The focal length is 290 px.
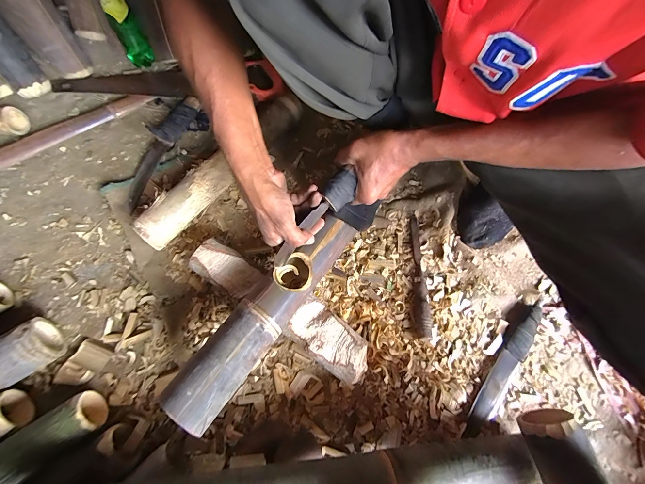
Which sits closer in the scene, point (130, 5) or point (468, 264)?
point (468, 264)

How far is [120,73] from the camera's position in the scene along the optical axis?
0.68 meters

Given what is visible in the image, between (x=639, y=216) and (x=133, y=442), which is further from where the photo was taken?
(x=133, y=442)

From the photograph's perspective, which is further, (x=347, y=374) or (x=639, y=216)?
(x=347, y=374)

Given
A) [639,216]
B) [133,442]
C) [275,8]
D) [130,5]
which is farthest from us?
[130,5]

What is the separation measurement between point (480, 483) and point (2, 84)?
3.707 feet

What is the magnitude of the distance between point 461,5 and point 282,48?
0.442 ft

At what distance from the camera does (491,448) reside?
400 mm

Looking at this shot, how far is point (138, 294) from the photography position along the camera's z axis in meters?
0.51

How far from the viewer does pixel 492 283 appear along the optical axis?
0.53m

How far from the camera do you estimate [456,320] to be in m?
0.51

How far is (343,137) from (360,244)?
261 millimetres

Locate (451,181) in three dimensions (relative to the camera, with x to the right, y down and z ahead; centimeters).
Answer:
(26.4, -12.5, 58.7)

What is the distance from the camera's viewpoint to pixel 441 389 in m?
0.46

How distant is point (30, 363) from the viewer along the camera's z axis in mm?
421

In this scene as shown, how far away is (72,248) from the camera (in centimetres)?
53.8

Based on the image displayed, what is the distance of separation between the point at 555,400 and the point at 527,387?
1.71 inches

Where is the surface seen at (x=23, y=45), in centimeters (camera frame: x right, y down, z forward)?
(-62.5, -41.0, 59.7)

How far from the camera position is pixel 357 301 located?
1.691ft

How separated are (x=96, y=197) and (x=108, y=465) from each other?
46.8cm

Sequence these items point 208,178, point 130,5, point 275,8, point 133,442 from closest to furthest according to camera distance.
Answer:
point 275,8 → point 133,442 → point 208,178 → point 130,5

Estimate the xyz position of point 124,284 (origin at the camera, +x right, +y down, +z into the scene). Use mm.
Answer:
(-358, 78, 518)

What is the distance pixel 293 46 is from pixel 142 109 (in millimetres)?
587
